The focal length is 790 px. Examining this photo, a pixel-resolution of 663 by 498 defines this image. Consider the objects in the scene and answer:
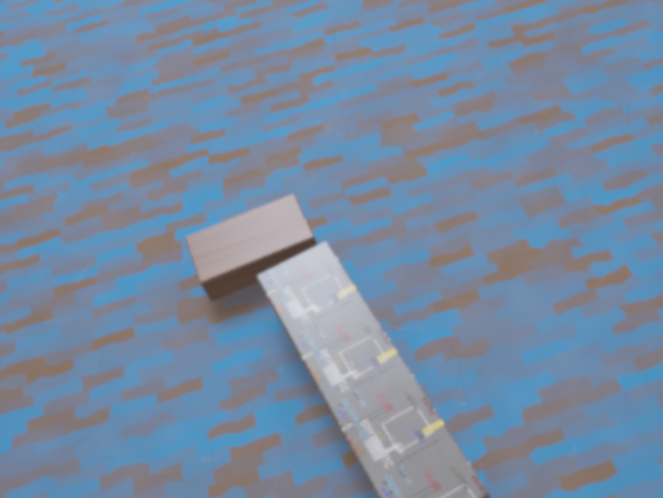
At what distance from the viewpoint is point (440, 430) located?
1.286ft

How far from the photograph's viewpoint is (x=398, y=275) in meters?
0.50

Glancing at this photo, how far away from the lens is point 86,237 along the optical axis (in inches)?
22.81

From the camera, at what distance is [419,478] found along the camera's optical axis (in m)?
0.38

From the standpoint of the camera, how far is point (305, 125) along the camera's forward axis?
0.60m

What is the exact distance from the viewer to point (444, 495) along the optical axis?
37.1cm

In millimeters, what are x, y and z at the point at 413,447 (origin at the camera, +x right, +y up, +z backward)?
(41, -100, -390)

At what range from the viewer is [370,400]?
0.41 metres

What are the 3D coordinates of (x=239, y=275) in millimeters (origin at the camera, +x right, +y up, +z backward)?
(-57, -17, -512)

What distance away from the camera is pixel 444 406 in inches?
17.36

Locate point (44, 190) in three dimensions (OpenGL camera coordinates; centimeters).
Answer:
(-20.6, 4.1, -61.7)

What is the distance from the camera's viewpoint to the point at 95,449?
0.47 m
